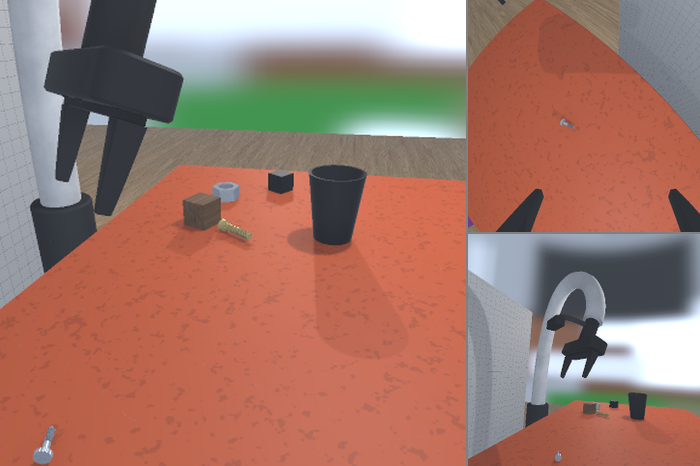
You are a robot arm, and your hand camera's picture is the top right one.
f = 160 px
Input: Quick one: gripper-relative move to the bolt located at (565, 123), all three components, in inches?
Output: Left: 2.7in / up: 0.2in / forward: 6.2in.
